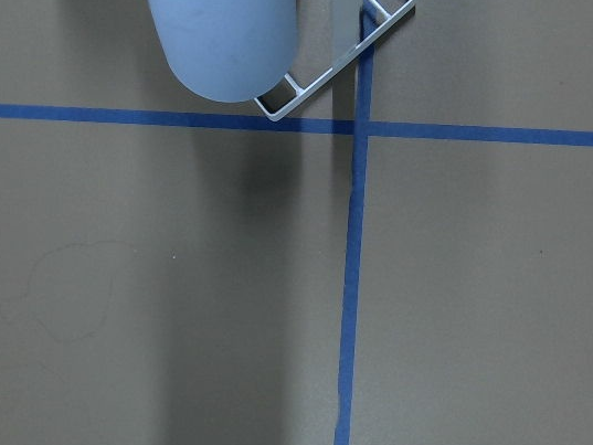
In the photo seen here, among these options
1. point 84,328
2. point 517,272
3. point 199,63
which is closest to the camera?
point 199,63

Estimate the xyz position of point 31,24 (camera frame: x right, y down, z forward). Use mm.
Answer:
(-194, -145, 377)

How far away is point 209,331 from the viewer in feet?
1.180

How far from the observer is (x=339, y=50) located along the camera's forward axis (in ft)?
1.098

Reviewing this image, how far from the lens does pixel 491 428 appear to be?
1.121 ft

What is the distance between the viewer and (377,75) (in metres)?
0.355

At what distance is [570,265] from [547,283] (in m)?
0.020

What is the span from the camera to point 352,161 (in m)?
0.355

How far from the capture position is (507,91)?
0.347 m

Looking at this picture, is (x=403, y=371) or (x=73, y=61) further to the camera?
(x=73, y=61)

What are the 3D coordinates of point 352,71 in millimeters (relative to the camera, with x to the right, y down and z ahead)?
(40, -106, 357)

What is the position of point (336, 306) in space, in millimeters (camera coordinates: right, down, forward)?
(28, 58, 353)

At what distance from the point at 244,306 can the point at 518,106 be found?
0.235 metres

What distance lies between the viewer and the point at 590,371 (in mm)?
337

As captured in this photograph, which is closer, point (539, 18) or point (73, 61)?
point (539, 18)

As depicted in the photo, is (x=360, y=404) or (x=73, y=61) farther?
(x=73, y=61)

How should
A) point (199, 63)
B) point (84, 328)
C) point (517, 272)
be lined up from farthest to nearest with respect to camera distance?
1. point (84, 328)
2. point (517, 272)
3. point (199, 63)

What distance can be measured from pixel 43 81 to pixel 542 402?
41.8 centimetres

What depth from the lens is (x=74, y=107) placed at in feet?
1.222

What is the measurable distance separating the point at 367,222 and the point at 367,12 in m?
0.147

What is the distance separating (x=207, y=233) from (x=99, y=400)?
0.140 meters

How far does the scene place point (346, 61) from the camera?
352mm

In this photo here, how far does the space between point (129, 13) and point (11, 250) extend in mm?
191
